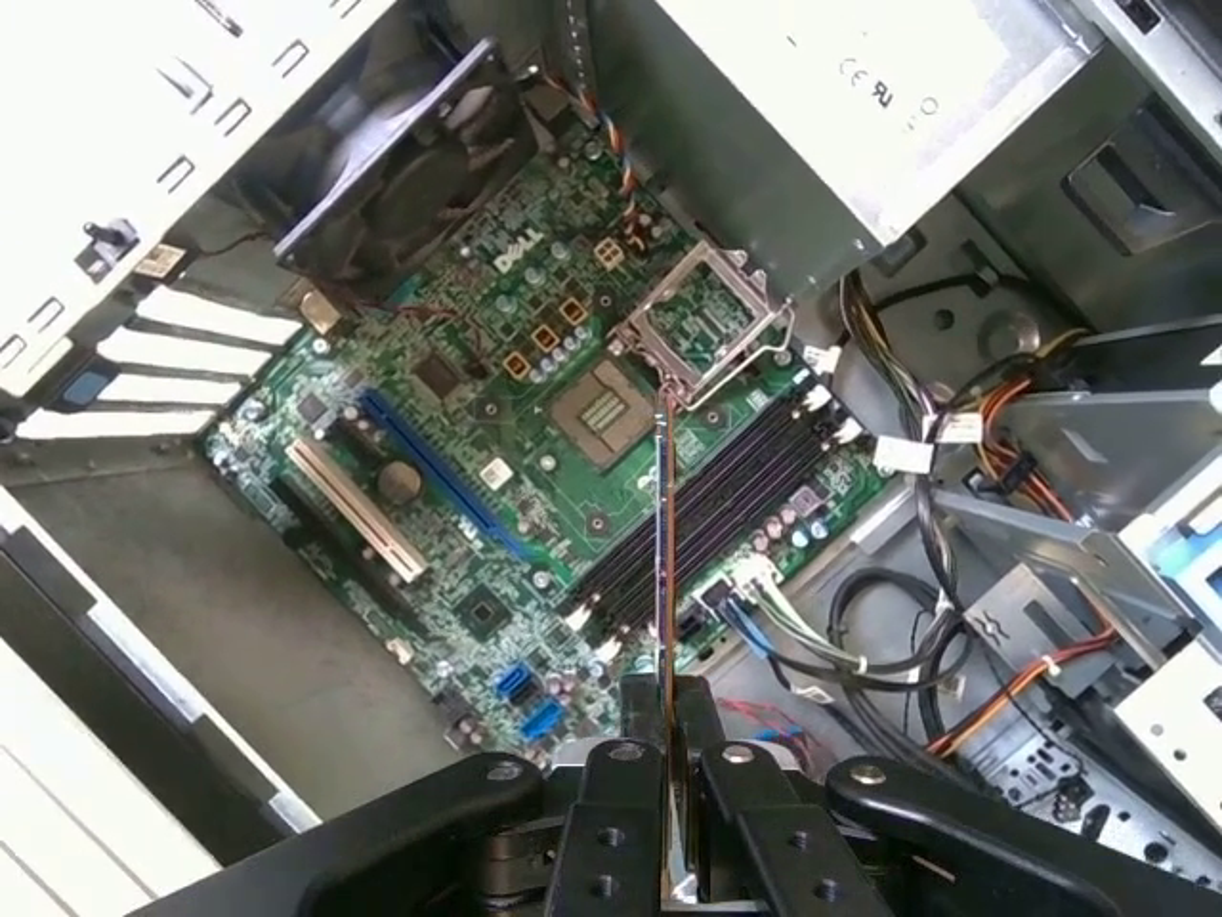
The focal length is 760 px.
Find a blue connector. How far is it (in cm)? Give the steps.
Position in the image: (545, 717)
Edge pixels: (526, 738), (561, 703)
Span in the image = √((561 - 526)² + (738 - 703)²) = 49 px
Physical span ≈ 2.4 cm
Distance from the camera = focal length · physical span / span in the image = 760 · 2.4 / 49 = 37.2 cm
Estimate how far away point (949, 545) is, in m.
0.338
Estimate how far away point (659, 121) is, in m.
0.289
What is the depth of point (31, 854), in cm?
40.4
